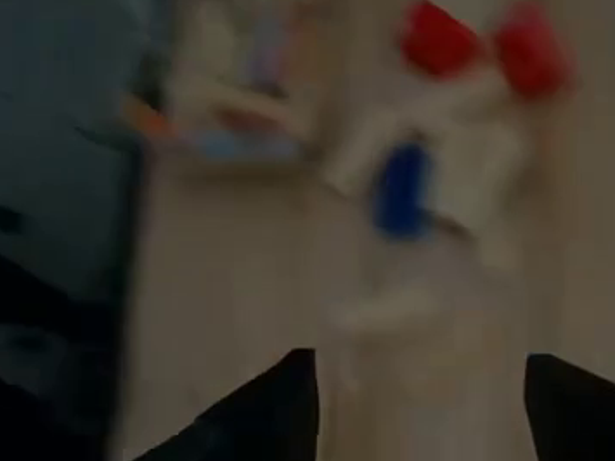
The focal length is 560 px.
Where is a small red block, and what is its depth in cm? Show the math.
Pixel: (439, 42)
Edges: (405, 22), (469, 64)
Size in the image = √((469 - 405)² + (64 - 22)²) = 77 px
Physical size ≈ 5.9 cm
Depth = focal length × physical size / size in the image = 560 × 5.9 / 77 = 42.9 cm
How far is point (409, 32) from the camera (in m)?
0.440
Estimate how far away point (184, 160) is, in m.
0.454
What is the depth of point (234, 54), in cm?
46.7
